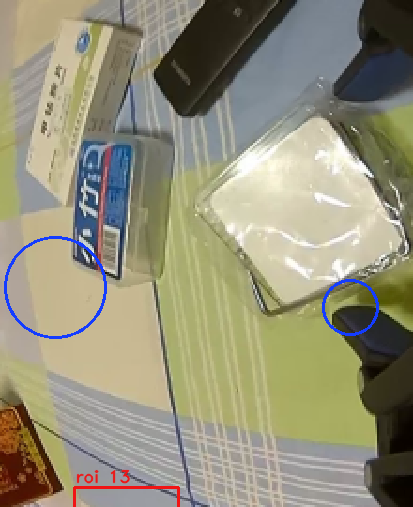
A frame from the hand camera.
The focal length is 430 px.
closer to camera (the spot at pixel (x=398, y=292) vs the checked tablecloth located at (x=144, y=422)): spot at pixel (x=398, y=292)
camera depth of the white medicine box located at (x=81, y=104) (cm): 25.0
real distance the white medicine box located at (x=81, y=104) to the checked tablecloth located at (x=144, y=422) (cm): 21.6
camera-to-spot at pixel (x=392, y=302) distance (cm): 16.2
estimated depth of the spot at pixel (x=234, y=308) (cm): 22.0
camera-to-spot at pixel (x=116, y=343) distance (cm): 29.2
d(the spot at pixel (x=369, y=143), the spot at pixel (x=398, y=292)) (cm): 6.3
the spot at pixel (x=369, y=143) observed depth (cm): 13.3
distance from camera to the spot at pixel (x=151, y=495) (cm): 29.4
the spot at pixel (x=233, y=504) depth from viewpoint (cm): 23.9
